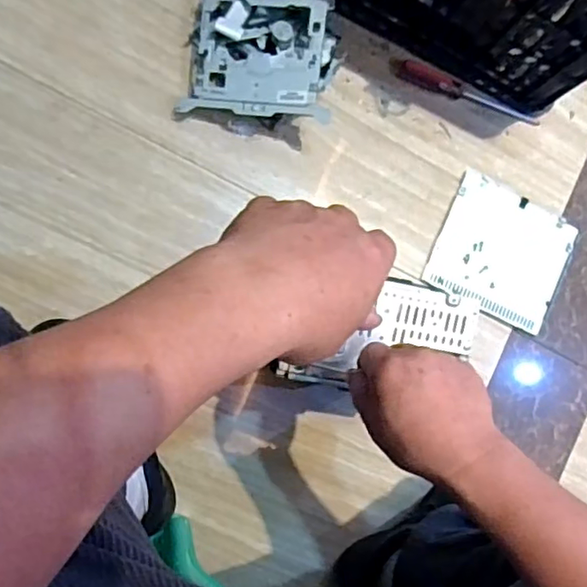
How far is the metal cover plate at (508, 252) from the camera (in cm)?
75.7
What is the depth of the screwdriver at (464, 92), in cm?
73.2
